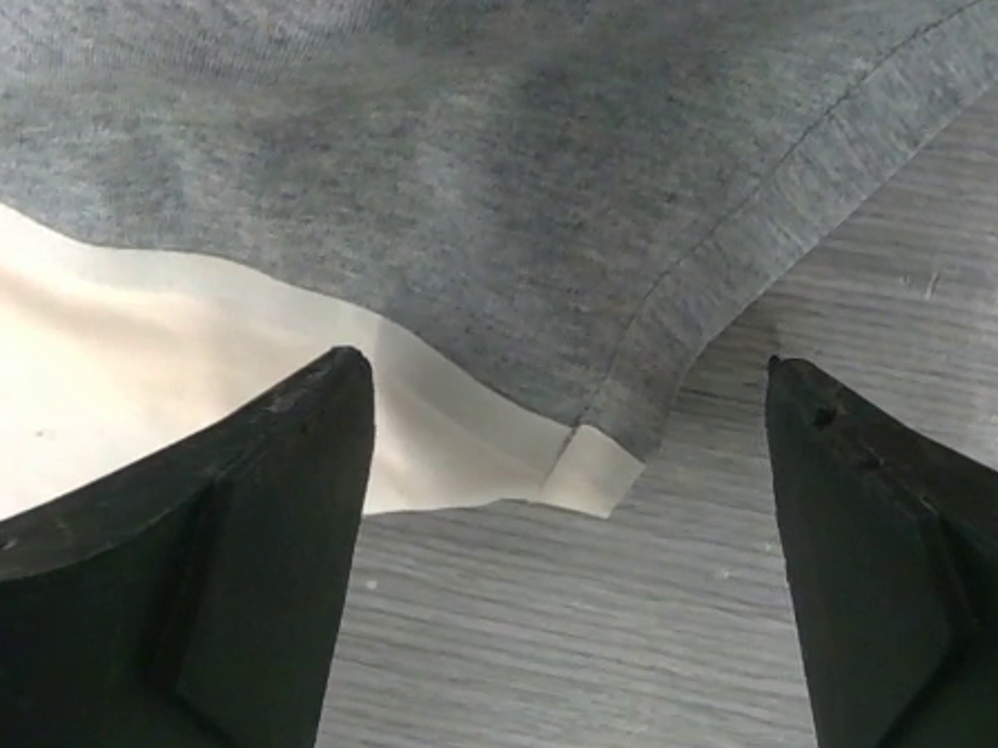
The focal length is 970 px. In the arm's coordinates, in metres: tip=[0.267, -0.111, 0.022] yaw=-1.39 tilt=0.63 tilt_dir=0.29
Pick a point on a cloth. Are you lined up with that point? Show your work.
Cloth: pixel (230, 45)
Going straight down, the gripper lands at: (564, 379)
Offset right in the image ≈ -0.035 m
Offset up in the image ≈ 0.051 m
Image right, in the arm's axes = (cos(yaw), sin(yaw)) = (cos(-1.39), sin(-1.39)) = (0.180, -0.984)
Image up, in the arm's axes = (-sin(yaw), cos(yaw)) = (0.984, 0.180)
Move = offset right · image right + offset up · image up = -0.035 · (0.180, -0.984) + 0.051 · (0.984, 0.180) = (0.044, 0.044) m
Target = tip + move = (0.267, -0.111) + (0.044, 0.044) = (0.311, -0.067) m
Distance to move = √(0.044² + 0.044²) = 0.062 m
Lined up (within 0.02 m)? 0.062 ≥ 0.02, so no
